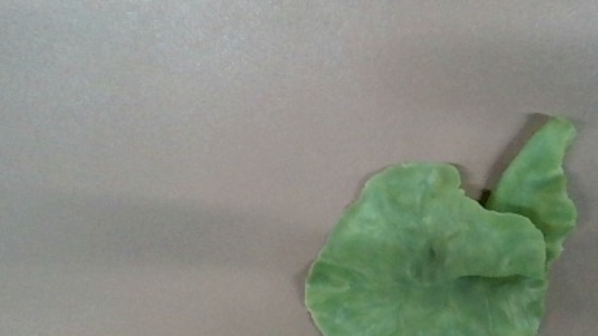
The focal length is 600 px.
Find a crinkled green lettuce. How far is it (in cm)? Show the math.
Position in the image: (426, 284)
Opposite edges: (312, 317), (562, 241)
Span in pixels = √((562 - 312)² + (317 - 241)²) = 261 px
Physical span ≈ 12.1 cm
Distance = focal length × physical span / span in pixels = 600 × 12.1 / 261 = 27.8 cm
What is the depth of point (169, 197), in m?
0.283
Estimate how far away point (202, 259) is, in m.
0.289
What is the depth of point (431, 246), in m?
0.271
